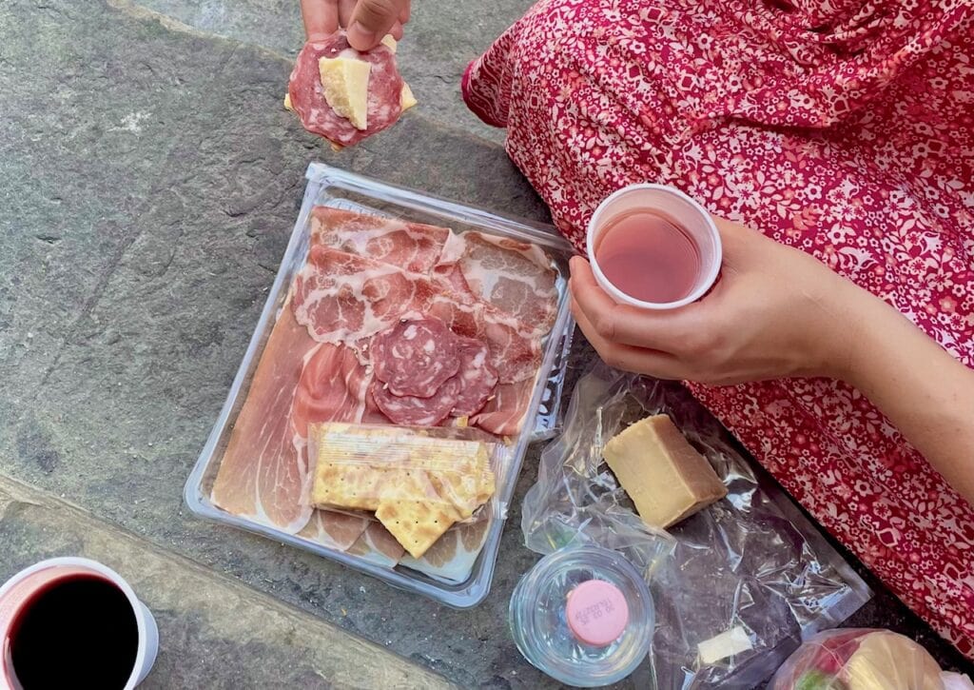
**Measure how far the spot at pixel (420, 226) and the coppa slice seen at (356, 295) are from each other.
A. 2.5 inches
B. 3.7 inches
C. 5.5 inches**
A. 2.5 inches

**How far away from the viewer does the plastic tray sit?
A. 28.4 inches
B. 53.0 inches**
A. 28.4 inches

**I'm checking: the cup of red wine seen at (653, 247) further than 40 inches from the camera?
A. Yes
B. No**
B. No

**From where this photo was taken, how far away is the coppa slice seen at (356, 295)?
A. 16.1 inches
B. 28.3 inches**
B. 28.3 inches

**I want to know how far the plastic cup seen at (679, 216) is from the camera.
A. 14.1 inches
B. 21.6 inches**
B. 21.6 inches

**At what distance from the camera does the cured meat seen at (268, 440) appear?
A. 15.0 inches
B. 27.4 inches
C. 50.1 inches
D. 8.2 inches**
B. 27.4 inches

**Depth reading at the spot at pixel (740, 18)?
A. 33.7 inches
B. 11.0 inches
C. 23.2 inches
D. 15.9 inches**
C. 23.2 inches

